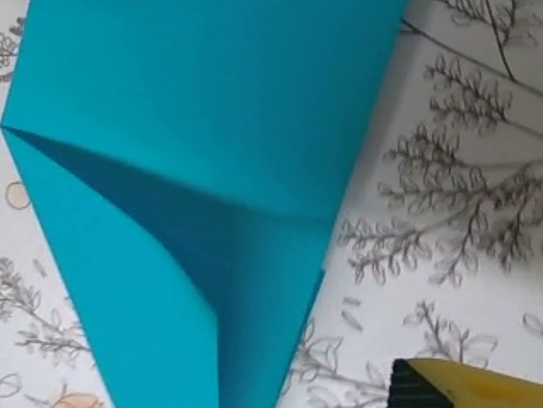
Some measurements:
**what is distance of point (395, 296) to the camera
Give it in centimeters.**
15.8

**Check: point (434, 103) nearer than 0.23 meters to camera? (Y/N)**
Y

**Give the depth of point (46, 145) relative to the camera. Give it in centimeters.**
17.8

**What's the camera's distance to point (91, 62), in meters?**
0.171

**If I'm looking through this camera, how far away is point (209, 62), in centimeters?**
16.1

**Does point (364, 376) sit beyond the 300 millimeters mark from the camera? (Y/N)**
N

